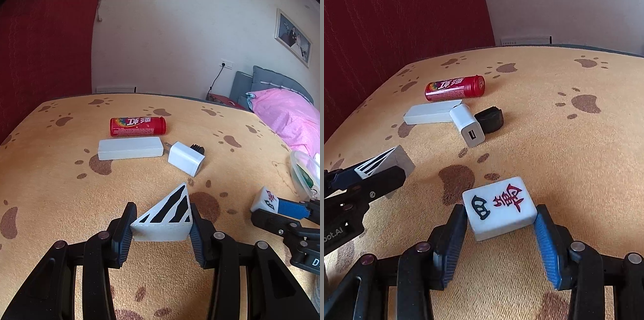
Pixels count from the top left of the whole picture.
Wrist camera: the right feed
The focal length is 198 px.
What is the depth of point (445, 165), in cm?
19.9
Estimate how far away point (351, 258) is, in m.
0.139
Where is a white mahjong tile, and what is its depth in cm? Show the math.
Pixel: (499, 208)
Opposite edges: (468, 217), (531, 199)
Size in pixels = sqrt((531 - 468)^2 + (217 - 199)^2) = 66 px
True size: about 3.9 cm
Distance from the camera = focal length * true size / size in pixels = 198 * 3.9 / 66 = 11.7 cm
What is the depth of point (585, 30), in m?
1.134
